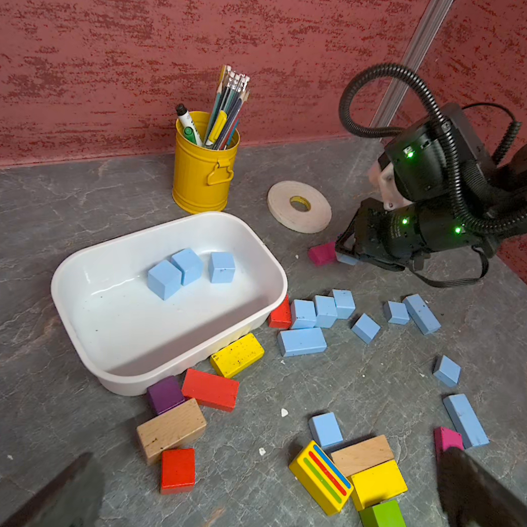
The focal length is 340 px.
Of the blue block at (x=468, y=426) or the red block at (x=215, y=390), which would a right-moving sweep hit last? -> the blue block
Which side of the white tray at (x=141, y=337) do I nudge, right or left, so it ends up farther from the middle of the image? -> right
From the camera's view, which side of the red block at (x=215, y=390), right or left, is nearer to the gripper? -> right
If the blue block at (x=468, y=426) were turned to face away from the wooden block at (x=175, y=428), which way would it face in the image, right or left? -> right
